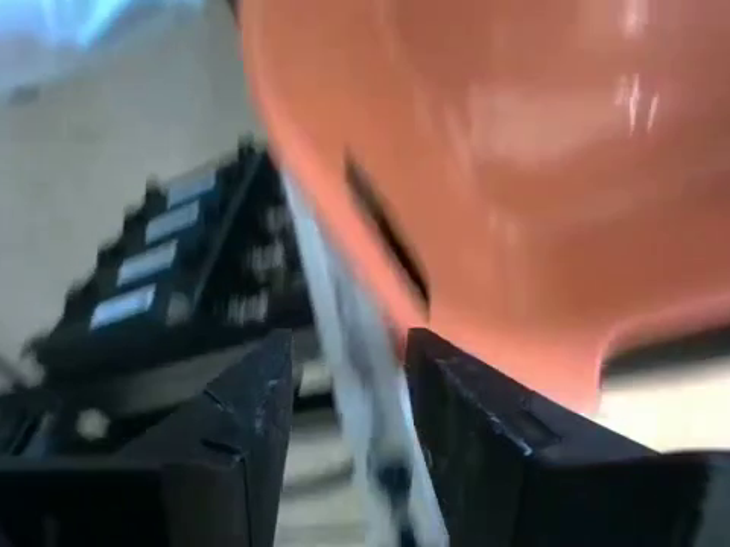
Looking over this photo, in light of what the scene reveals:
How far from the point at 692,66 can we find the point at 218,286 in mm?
219

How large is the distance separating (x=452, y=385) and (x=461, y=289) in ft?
0.237

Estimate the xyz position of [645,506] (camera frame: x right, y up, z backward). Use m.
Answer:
(0.024, -0.020, -0.044)

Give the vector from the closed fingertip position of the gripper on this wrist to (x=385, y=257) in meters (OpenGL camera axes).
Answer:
(0.006, 0.022, -0.016)

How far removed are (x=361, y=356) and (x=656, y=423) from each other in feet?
0.639

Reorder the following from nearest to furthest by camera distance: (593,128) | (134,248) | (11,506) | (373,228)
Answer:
(11,506)
(373,228)
(593,128)
(134,248)

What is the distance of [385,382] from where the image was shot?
141mm

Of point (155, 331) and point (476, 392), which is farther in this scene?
point (155, 331)

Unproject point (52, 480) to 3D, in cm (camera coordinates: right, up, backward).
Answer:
(-2.3, -1.5, -3.3)

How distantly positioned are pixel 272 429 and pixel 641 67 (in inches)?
5.87

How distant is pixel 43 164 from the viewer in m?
0.749

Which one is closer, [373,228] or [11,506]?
[11,506]

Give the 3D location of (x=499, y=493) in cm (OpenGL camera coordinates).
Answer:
(1.8, -3.0, -6.9)

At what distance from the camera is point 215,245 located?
0.284m

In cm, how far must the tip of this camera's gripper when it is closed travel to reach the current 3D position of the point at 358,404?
4.4

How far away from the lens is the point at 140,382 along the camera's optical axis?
0.270m

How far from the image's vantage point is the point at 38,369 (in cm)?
29.6

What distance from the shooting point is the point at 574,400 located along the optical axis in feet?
0.474

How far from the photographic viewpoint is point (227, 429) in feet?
0.204

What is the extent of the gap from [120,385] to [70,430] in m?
0.044

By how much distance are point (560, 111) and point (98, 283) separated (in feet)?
0.952

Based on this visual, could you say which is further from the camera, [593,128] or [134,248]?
[134,248]

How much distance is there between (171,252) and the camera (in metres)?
0.302

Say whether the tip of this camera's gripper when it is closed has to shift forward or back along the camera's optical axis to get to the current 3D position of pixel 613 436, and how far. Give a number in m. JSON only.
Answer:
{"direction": "back", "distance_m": 0.043}

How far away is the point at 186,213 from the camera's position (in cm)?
32.8

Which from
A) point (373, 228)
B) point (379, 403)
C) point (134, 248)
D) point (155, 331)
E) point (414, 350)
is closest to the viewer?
point (414, 350)

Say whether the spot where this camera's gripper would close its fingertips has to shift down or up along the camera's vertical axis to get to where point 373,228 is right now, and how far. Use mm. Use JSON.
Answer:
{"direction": "up", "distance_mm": 30}
